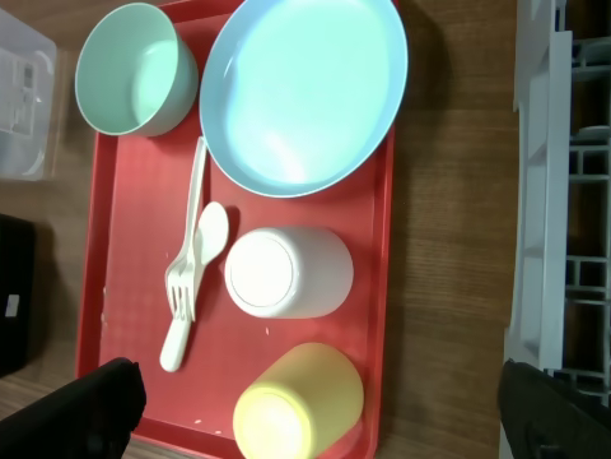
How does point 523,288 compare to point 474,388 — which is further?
point 474,388

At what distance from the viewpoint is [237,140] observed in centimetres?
36.6

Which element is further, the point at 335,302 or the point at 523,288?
the point at 335,302

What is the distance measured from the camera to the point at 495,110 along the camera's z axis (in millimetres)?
296

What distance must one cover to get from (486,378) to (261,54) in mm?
316

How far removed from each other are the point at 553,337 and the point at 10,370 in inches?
19.90

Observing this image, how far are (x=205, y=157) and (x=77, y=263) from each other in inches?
7.46

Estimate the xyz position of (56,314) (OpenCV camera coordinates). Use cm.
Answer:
(-26.5, 9.0, 44.7)

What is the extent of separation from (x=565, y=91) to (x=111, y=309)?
0.415 meters

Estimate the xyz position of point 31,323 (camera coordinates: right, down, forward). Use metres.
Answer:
(-0.300, 0.103, 0.460)

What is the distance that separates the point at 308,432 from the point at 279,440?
0.019 meters

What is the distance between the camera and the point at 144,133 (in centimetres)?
38.1

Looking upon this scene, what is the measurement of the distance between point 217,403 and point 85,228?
229 mm

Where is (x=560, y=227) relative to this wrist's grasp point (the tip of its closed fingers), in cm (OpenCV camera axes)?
(11.6, -3.5, 9.3)

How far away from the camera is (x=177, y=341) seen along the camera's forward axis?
1.216 feet

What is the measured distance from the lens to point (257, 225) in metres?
0.360

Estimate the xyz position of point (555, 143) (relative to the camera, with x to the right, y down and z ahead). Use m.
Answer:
(0.119, -0.041, 0.191)

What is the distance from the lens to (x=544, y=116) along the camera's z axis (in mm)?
204

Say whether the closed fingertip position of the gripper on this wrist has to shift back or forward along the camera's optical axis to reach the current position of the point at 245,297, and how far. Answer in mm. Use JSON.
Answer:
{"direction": "forward", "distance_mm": 168}

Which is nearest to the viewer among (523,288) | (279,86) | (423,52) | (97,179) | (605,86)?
(523,288)

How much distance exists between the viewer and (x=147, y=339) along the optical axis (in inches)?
15.59

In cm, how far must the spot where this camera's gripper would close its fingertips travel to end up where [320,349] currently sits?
22.8

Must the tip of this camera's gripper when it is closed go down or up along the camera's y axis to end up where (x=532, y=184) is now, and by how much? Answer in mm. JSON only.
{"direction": "up", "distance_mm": 60}

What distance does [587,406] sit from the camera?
2.64 inches

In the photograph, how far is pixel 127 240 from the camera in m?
0.416

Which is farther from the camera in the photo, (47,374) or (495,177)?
(47,374)

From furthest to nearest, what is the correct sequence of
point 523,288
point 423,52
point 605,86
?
point 423,52 > point 605,86 > point 523,288
